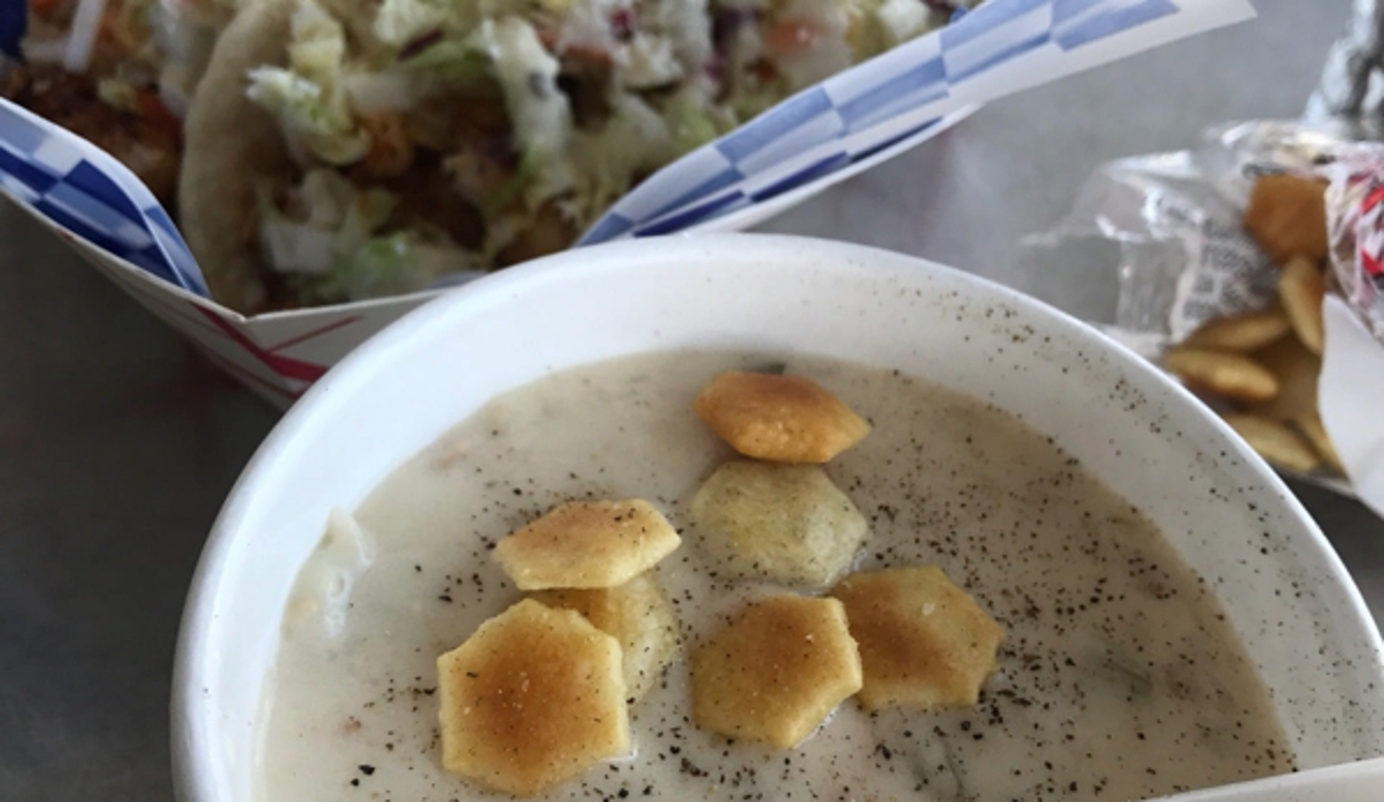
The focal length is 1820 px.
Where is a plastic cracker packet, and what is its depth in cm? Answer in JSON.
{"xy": [1253, 287], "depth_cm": 26.2}
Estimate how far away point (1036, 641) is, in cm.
19.2
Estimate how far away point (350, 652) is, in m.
0.186
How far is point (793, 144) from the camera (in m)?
0.231
